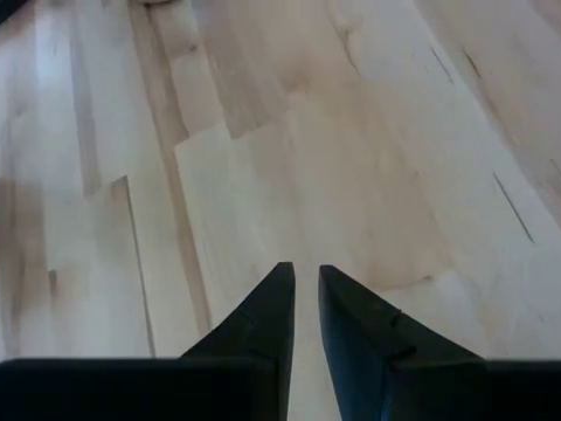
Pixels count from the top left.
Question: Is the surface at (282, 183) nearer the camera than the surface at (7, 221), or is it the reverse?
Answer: The surface at (282, 183).

